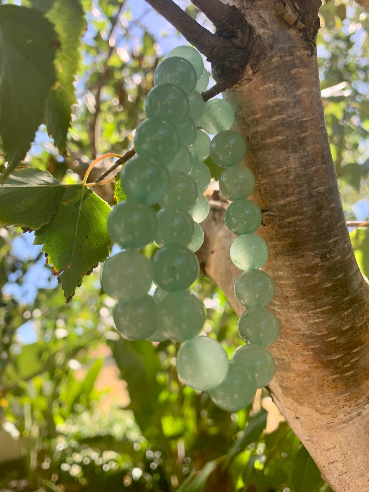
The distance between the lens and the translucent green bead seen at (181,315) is 8.6 centimetres.
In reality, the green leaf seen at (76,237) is 1.9 centimetres wide.
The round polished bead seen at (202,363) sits 8.5 centimetres from the camera.
